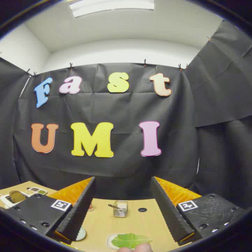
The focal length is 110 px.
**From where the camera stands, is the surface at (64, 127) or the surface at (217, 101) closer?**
The surface at (217, 101).

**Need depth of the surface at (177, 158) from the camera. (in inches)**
32.3 in.

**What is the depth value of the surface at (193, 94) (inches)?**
33.0 in.

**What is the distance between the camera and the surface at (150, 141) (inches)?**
33.7 in.

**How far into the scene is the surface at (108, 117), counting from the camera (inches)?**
35.7 in.

